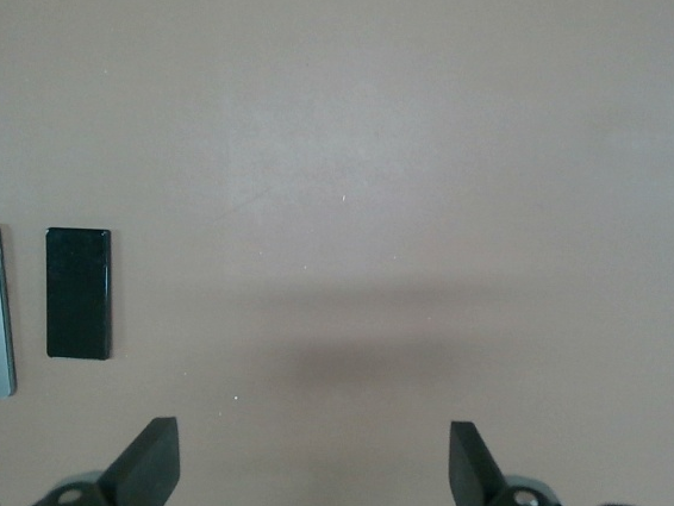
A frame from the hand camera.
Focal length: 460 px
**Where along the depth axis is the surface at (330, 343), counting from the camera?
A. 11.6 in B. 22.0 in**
B

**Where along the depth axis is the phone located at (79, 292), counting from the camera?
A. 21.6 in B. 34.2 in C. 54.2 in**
A

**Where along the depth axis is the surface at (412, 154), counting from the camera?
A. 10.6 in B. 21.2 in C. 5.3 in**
B

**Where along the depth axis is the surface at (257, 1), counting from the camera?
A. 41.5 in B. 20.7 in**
B

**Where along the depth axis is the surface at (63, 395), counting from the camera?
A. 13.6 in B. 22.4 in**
B

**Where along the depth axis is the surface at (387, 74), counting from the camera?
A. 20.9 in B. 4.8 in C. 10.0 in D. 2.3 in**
A

